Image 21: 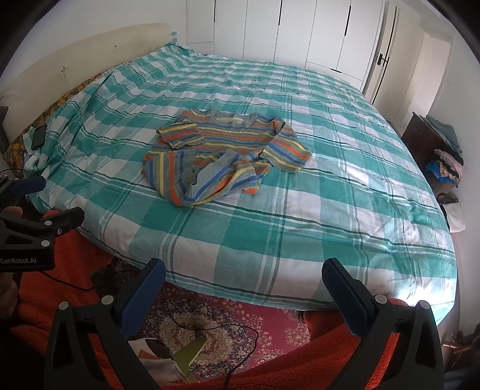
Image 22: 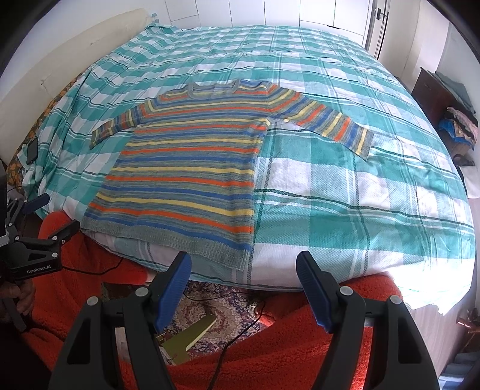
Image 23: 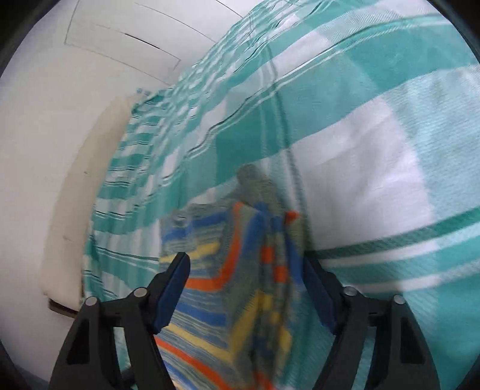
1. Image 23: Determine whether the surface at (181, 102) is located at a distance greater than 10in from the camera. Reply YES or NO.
YES.
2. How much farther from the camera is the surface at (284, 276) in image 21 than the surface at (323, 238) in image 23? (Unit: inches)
7.8
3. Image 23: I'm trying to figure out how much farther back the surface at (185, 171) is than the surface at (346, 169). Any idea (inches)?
7.6
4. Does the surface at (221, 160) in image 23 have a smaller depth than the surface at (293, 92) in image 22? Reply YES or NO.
YES.
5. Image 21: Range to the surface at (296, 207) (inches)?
14.9
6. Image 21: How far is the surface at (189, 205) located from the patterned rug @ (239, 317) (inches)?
20.9
